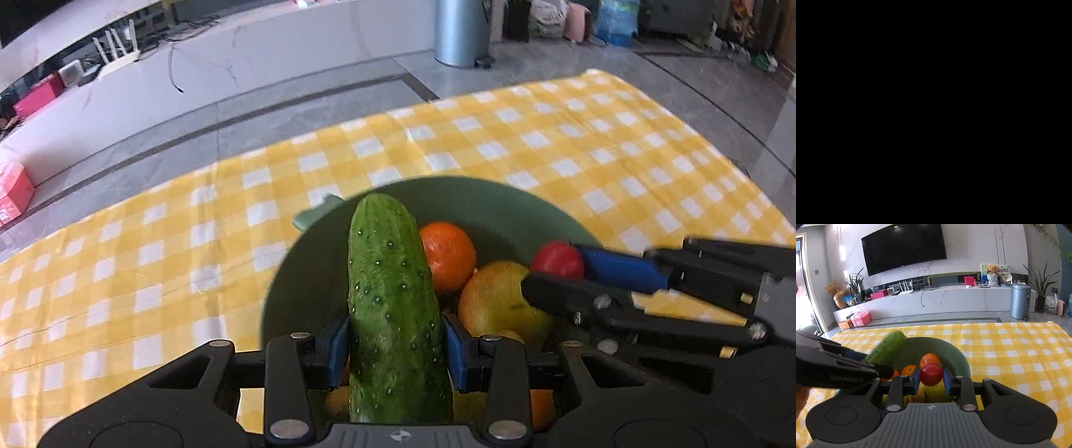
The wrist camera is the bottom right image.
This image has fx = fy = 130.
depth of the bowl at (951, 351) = 230 mm.
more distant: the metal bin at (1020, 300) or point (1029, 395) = The metal bin at (1020, 300).
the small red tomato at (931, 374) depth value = 135 mm.
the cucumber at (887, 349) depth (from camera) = 183 mm.
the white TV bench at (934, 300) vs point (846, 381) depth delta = 1493 mm.
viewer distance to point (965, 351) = 330 mm.
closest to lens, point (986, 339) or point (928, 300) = Point (986, 339).
